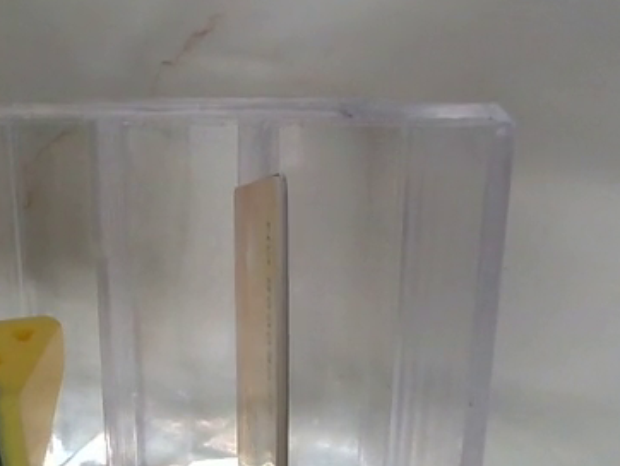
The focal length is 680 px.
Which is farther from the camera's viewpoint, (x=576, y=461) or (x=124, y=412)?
(x=124, y=412)

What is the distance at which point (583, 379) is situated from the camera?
15.5cm

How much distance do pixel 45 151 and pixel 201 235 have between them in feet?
0.152

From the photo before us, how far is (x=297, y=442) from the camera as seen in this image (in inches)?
6.70

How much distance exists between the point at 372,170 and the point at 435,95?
0.070ft

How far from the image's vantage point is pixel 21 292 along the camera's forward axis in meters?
0.178

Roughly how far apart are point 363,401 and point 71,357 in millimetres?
80

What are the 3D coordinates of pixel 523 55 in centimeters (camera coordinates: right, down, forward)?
(4.5, -3.7, 14.7)

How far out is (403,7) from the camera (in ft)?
0.493

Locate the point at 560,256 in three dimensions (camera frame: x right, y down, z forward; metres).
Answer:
(0.056, 0.005, 0.152)

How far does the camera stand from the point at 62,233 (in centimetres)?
17.4

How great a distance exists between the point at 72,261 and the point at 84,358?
0.089ft

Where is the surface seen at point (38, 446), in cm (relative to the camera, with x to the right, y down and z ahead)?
(-5.3, 4.2, 12.6)

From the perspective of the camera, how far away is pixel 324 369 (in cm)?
16.6

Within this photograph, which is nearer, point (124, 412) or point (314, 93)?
point (314, 93)

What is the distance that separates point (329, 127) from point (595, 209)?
0.061 m

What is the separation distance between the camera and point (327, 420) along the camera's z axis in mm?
168

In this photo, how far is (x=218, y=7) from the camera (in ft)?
0.517

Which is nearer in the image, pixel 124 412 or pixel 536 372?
pixel 536 372

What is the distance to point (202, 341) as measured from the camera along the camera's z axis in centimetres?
17.1
